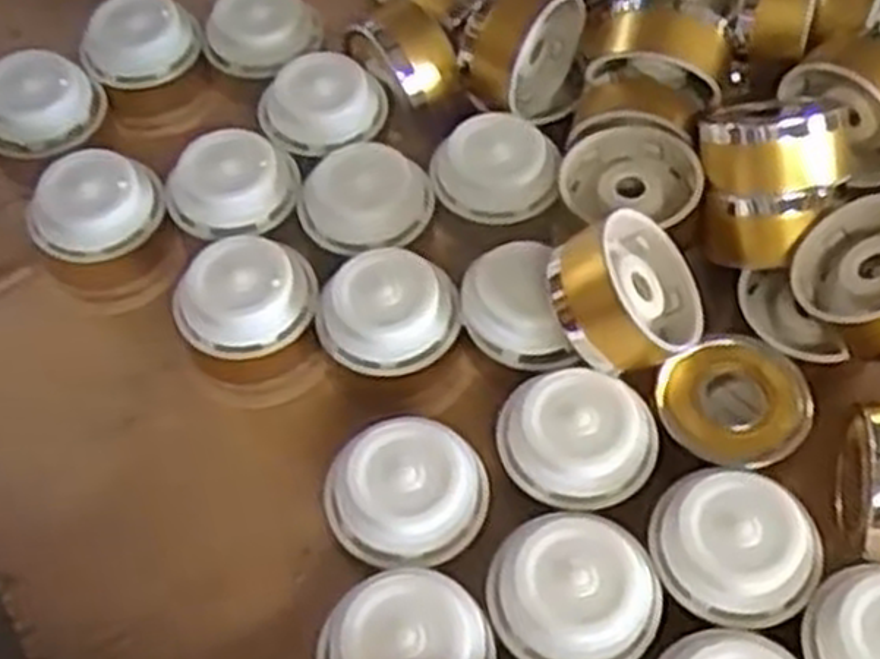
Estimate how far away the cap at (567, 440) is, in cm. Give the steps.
Opposite edges: (495, 439), (659, 439)
Real size ~ 6.9 cm
Size in the image = 659 - 495 = 164 px
Focal length ~ 1130 px
Depth = focal length * real size / size in the image = 1130 * 6.9 / 164 = 47.5 cm
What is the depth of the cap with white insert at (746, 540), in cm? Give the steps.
Opposite edges: (647, 548), (823, 548)
Real size ~ 6.9 cm
Size in the image = 823 - 647 = 176 px
Depth = focal length * real size / size in the image = 1130 * 6.9 / 176 = 44.3 cm
